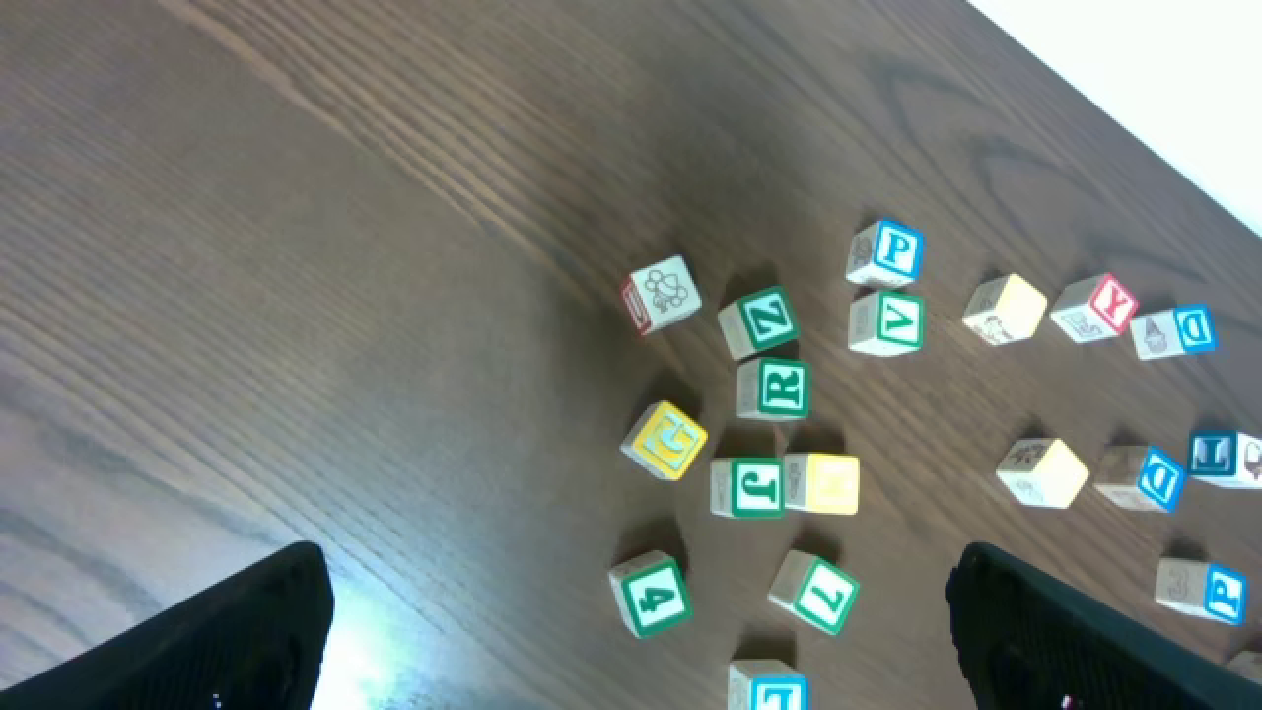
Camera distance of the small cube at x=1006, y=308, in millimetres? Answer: 383 mm
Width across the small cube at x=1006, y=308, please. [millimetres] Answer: 41 mm
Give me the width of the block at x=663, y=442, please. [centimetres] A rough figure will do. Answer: 3 cm
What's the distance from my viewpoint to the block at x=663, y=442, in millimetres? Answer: 322 mm
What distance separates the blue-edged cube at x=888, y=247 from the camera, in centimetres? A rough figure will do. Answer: 37 cm
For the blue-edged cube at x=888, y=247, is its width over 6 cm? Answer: no
